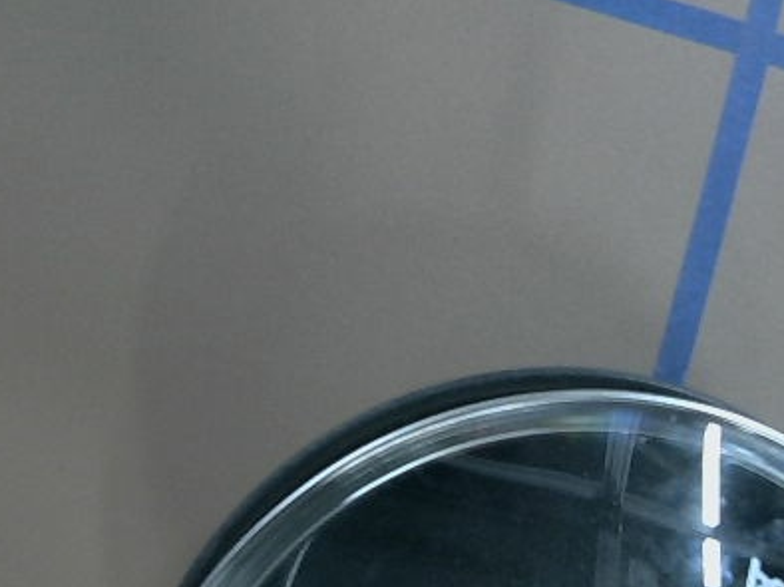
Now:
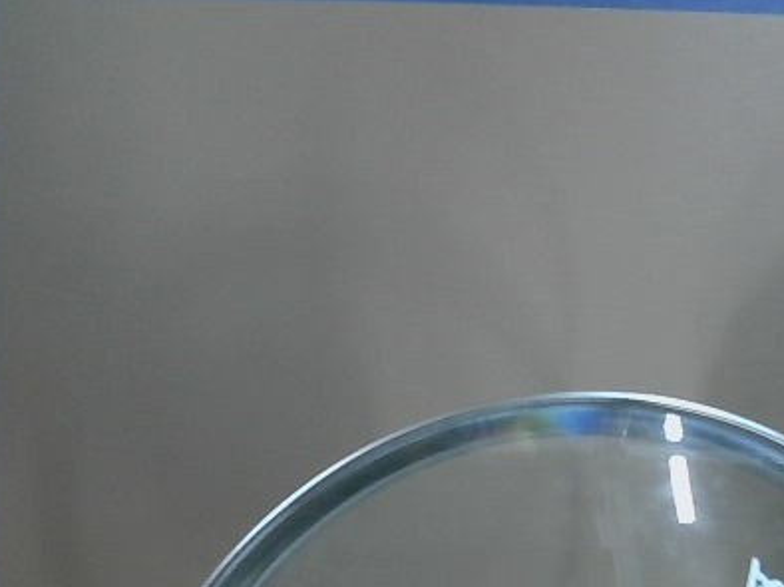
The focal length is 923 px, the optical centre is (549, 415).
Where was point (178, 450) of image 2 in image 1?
out of view
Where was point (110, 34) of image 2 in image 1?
out of view
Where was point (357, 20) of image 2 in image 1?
out of view
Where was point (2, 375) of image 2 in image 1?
out of view
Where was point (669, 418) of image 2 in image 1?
moved
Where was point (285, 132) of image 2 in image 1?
out of view
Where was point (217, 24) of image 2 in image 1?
out of view
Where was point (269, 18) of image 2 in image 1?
out of view
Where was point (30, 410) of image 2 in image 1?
out of view
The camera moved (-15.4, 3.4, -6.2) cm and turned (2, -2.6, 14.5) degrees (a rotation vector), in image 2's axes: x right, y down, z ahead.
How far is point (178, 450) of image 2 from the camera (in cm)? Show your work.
In image 1: out of view, so can't triangulate
Depth by eye ≈ 32.2 cm
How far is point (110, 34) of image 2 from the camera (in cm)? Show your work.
In image 1: out of view, so can't triangulate
Depth by eye ≈ 32.4 cm
